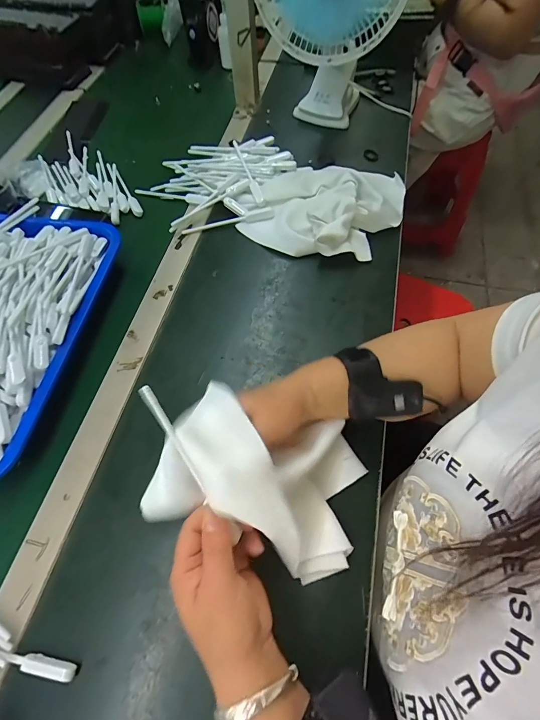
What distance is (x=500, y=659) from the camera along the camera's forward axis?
19.3cm

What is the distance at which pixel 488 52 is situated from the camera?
81.5 centimetres

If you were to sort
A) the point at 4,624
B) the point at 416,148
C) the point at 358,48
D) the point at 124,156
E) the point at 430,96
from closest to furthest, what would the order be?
the point at 4,624, the point at 358,48, the point at 124,156, the point at 430,96, the point at 416,148

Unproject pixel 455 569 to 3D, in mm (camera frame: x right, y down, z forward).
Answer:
(129, 145, 237)

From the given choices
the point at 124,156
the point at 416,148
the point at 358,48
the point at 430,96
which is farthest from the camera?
the point at 416,148

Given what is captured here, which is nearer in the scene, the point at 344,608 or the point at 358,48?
the point at 344,608

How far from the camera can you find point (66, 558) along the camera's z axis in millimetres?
326

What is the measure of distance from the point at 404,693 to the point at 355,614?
75 mm

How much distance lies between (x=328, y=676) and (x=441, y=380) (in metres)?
0.28

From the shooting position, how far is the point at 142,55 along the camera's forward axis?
83.4cm

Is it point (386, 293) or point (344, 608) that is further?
point (386, 293)

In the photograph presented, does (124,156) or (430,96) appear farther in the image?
(430,96)

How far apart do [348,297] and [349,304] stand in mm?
10

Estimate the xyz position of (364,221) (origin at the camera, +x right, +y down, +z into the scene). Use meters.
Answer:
(0.137, -0.200, 0.495)

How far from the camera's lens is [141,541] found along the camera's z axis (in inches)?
13.29

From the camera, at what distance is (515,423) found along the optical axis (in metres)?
0.23

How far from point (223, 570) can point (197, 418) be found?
4.35 inches

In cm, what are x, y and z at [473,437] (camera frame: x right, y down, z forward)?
(15.2, 5.8, 25.6)

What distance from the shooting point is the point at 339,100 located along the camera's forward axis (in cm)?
63.4

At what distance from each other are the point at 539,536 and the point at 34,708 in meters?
0.41

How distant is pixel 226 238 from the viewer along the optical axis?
0.52m

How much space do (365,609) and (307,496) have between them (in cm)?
10.5

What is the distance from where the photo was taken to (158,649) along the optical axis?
297 mm
